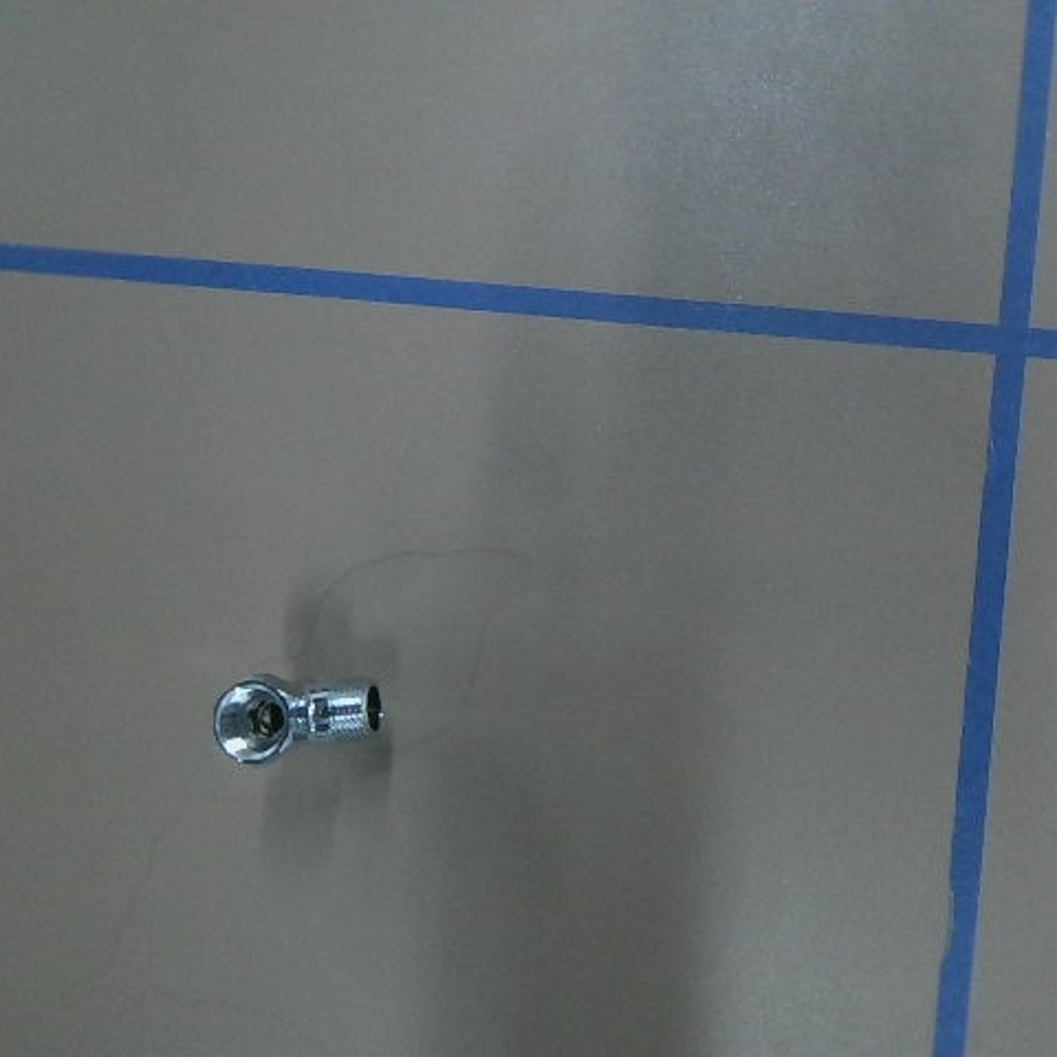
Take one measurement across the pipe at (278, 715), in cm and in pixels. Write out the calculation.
Real size ≈ 4.9 cm
Edge pixels: (215, 732), (376, 689)
Size in pixels = √((376 − 215)² + (732 − 689)²) = 167 px
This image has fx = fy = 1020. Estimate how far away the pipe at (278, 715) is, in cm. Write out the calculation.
Depth = focal length × real size / size in pixels = 1020 × 4.9 / 167 = 29.9 cm
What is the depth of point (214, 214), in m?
0.38
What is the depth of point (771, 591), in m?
0.35
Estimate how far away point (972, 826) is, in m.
0.34
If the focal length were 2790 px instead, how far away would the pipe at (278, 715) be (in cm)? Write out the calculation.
Depth = focal length × real size / size in pixels = 2790 × 4.9 / 167 = 81.9 cm
